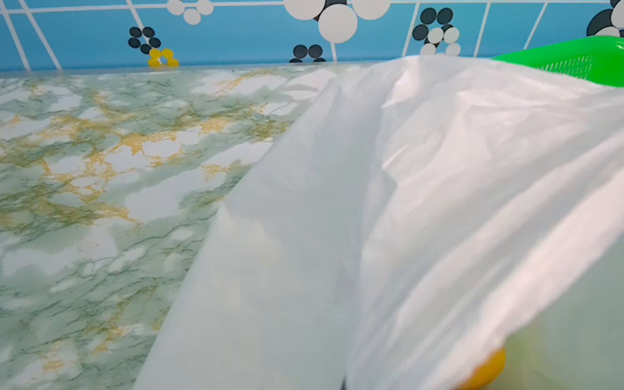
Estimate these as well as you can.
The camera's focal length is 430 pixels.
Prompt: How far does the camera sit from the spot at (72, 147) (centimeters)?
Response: 47.7

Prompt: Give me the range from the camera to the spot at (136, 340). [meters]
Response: 0.358

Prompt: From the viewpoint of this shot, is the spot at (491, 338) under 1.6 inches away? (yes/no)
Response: no

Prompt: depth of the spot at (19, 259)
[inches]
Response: 15.8

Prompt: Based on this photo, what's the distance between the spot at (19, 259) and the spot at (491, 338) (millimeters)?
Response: 424

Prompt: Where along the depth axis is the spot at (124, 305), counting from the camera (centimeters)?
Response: 37.5

